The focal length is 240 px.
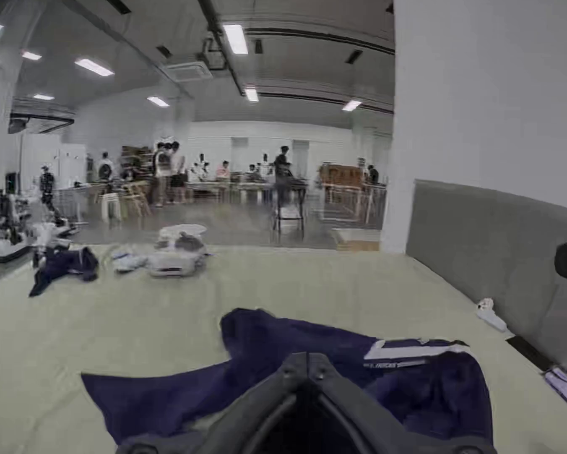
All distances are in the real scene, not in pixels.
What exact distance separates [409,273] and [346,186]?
12.054ft

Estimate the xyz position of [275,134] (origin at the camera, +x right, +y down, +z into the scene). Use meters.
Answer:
(-0.279, -2.863, 7.053)

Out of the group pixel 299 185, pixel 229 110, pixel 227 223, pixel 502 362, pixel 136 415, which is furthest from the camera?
pixel 229 110

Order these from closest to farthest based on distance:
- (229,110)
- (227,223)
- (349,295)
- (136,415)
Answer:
(136,415)
(349,295)
(227,223)
(229,110)

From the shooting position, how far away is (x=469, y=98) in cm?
71.7

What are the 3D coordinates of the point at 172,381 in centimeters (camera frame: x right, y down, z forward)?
(-19.0, 24.2, 30.9)

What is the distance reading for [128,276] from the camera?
2.259 feet

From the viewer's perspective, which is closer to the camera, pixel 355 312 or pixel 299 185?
pixel 355 312

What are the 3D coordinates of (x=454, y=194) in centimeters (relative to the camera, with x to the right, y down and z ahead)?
(65.9, -14.8, 77.1)

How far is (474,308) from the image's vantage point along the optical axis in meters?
0.55

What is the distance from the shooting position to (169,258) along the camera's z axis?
70.2 centimetres

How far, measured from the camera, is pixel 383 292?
26.37 inches

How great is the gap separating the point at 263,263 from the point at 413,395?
0.69 meters

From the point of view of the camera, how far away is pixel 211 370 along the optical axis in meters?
0.35

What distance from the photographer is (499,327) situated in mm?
434

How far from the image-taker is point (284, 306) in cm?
57.9

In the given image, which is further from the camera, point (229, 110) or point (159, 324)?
point (229, 110)

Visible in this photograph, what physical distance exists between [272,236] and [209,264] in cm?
237.5

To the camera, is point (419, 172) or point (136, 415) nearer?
point (136, 415)

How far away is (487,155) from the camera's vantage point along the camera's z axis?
2.126 ft

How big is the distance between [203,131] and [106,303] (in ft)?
24.34

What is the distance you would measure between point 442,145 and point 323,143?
657.2cm

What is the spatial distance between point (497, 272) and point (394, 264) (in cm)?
44.6
